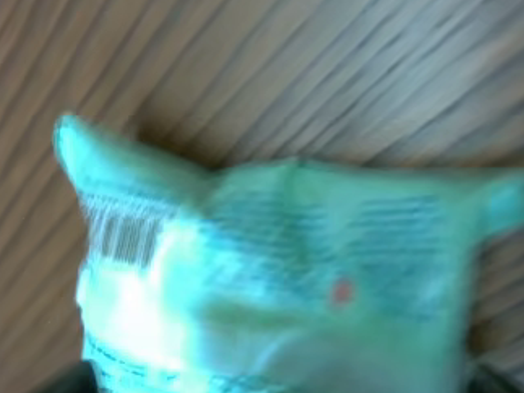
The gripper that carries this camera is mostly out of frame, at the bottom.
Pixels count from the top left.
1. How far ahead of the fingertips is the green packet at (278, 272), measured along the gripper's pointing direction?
3.4 cm
